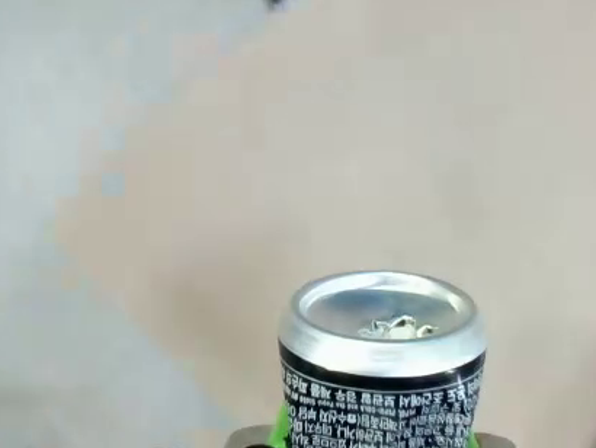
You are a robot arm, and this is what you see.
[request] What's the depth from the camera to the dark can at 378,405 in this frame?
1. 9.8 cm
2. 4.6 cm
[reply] 1
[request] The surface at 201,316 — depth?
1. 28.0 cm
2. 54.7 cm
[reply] 1
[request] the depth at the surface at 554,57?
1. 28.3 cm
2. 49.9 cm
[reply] 1
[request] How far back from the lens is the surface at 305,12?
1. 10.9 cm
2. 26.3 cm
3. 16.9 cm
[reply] 2
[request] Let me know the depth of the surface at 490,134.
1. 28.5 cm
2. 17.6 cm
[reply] 1
